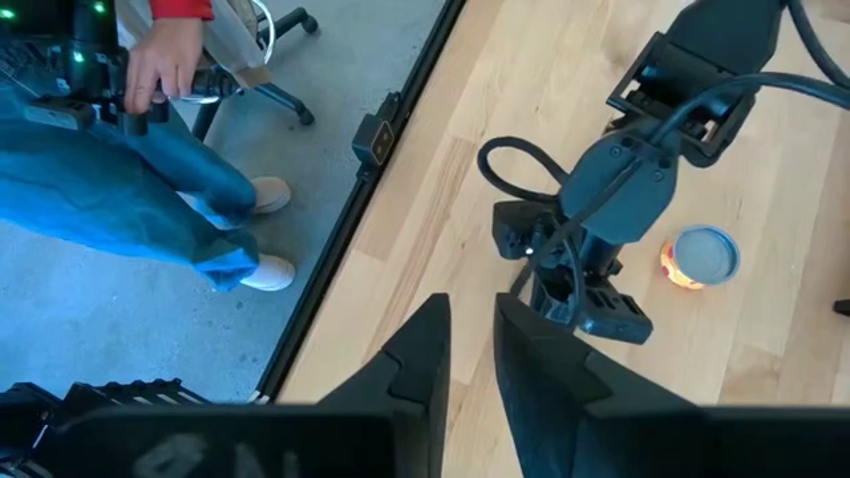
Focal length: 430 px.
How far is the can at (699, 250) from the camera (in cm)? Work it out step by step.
Real span ≈ 6.6 cm
Opposite edges: (699, 226), (699, 288)
Apparent span = 288 - 226 = 62 px
Depth = focal length · real span / apparent span = 430 · 6.6 / 62 = 45.8 cm
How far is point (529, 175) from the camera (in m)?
0.516
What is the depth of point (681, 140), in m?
0.275
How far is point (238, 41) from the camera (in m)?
1.091
